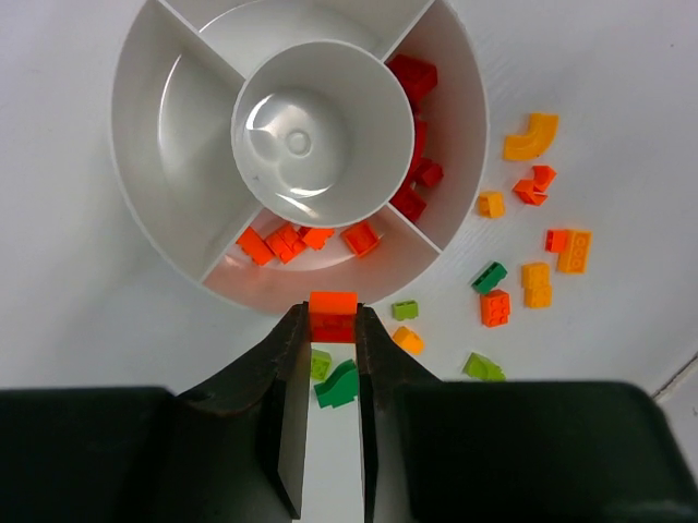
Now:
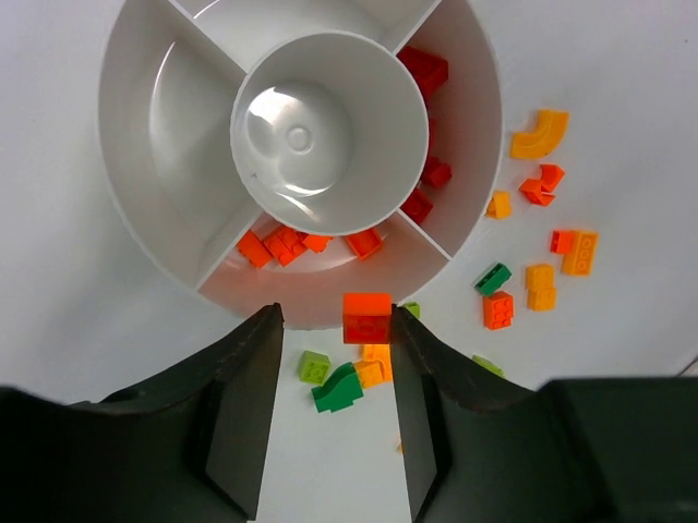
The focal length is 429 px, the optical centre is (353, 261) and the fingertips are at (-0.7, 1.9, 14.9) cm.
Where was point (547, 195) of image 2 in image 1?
[539, 195]
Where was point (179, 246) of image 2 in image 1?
[185, 243]
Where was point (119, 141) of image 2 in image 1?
[131, 144]
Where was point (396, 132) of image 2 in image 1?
[385, 132]
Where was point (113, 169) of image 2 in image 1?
[125, 170]
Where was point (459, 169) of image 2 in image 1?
[450, 169]
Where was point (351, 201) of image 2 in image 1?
[346, 198]
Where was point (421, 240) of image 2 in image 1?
[412, 234]
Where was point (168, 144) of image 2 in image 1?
[176, 149]
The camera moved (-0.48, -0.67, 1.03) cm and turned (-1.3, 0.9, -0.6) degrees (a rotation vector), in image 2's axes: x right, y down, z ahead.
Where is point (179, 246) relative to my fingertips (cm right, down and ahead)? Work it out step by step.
Match in image 1: (185, 243)
Lens distortion: small
With the camera's turn undone = (185, 243) rotated by (1.3, -0.9, 0.6) degrees = (177, 231)
Disparity in y = 231 - 246 = -15 px
Pixels from centre = 231 - 261 = -30 px
Depth = (focal length · move down - pixels from centre · move ahead) / disparity = (429 · (-0.67) - (-30) · 1.03) / (-15) = (-287.43 - (-30.9)) / (-15) = -256.53 / (-15) = 17.1 cm
Right of the camera = (x - centre x) · depth / focal length = (179 - 353) · 17.1 / 429 = -6.9 cm
Down from the camera = (y - centre y) · depth / focal length = (246 - 261) · 17.1 / 429 = -0.6 cm
From the fingertips = (right, down, depth) - fingertips = (-6.9, -0.6, 17.1) - (-0.7, 1.9, 14.9) = (-6.2, -2.5, 2.2) cm
Would the fingertips close on that exact spot? no
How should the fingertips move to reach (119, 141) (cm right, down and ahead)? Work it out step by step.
Match in image 1: (131, 144)
Lens distortion: small, but the parallax is too slight for a reliable depth
Estimated depth ≈ 15.3 cm
Right of the camera = (x - centre x) · depth / focal length = (119 - 353) · 15.3 / 429 = -8.3 cm
Down from the camera = (y - centre y) · depth / focal length = (141 - 261) · 15.3 / 429 = -4.3 cm
From the fingertips = (right, down, depth) - fingertips = (-8.3, -4.3, 15.3) - (-0.7, 1.9, 14.9) = (-7.6, -6.2, 0.4) cm
Would the fingertips close on that exact spot? no
